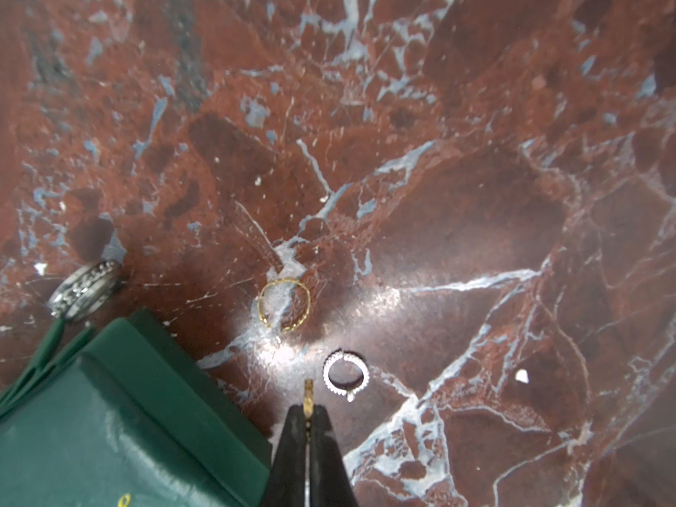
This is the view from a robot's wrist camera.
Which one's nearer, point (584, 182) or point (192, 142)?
point (192, 142)
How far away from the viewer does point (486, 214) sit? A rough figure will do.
11 cm
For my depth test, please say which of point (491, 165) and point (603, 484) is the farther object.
point (603, 484)
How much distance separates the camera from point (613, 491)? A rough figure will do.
17 cm
